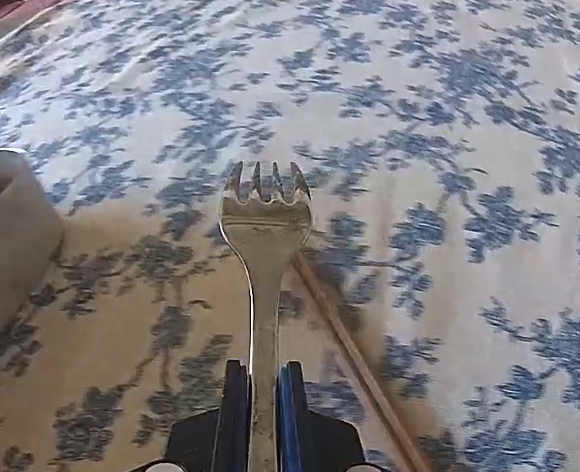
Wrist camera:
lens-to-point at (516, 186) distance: 24.9 centimeters.
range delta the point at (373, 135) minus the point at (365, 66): -6.7 centimeters.
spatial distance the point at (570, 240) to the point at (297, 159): 15.8 centimeters.
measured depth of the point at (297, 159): 29.3 centimeters.
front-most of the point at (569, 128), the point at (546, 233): The point at (546, 233).
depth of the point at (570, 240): 21.8 centimeters.
